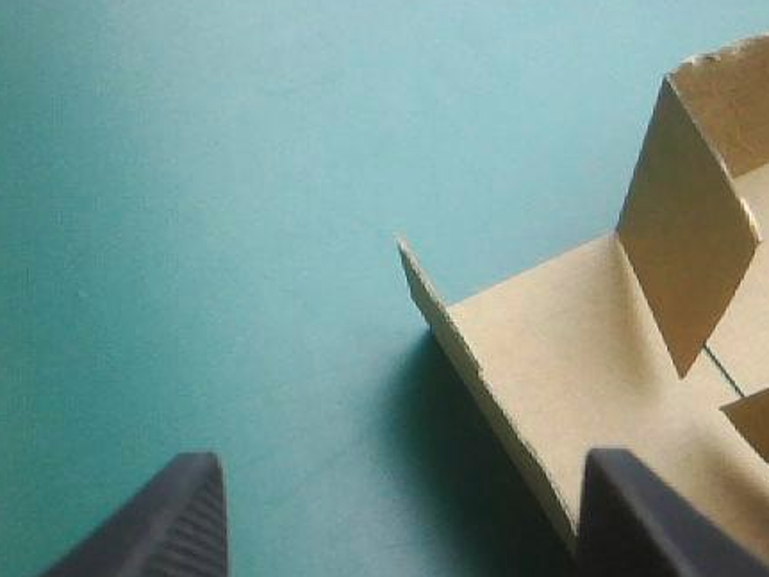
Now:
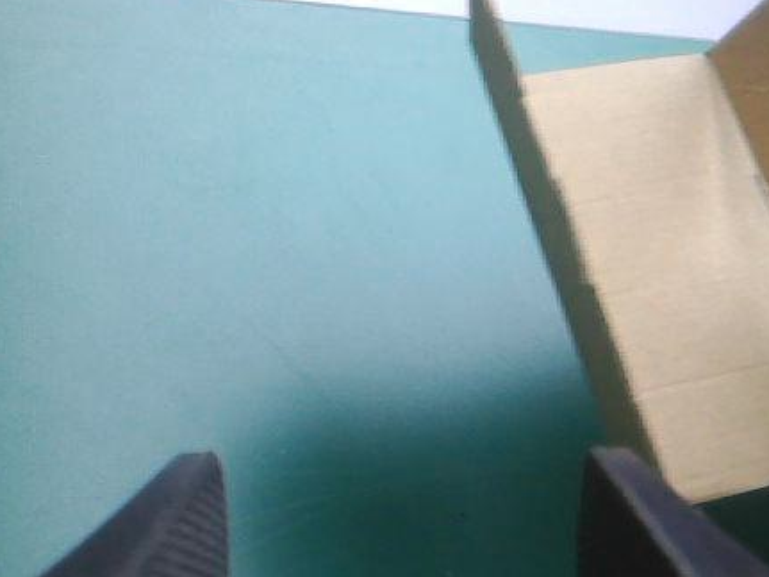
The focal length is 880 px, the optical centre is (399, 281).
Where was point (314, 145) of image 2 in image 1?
[396, 21]
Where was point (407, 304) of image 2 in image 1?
[512, 168]
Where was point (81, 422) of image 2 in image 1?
[202, 334]
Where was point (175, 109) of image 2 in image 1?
[251, 15]
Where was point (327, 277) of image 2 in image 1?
[423, 156]
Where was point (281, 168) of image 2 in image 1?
[363, 53]
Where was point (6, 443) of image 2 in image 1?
[139, 362]
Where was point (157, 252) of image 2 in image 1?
[252, 162]
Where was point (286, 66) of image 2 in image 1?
out of view
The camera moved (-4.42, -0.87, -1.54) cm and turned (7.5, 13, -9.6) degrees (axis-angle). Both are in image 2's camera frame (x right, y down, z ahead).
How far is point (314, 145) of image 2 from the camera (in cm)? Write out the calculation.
Same point in image 1: (396, 21)
Lens distortion: small
Corrected for the turn = (396, 21) rotated by (-7.5, -13, 9.6) degrees = (231, 124)
Shift in x = 231 - 314 = -83 px
Pixels from centre = 231 - 399 = -168 px
Depth = (focal length * move right - pixels from centre * move ahead) / shift = (880 * (-4.42) - (-168) * (-1.54)) / (-83) = (-3889.6 - 258.72) / (-83) = -4148.32 / (-83) = 50.0 cm
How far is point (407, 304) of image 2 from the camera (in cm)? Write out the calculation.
Same point in image 1: (512, 168)
Lens distortion: small
Corrected for the turn = (512, 168) rotated by (-7.5, -13, 9.6) degrees = (319, 288)
Shift in x = 319 - 407 = -88 px
Pixels from centre = 319 - 399 = -80 px
Depth = (focal length * move right - pixels from centre * move ahead) / shift = (880 * (-4.42) - (-80) * (-1.54)) / (-88) = (-3889.6 - 123.2) / (-88) = -4012.8 / (-88) = 45.6 cm
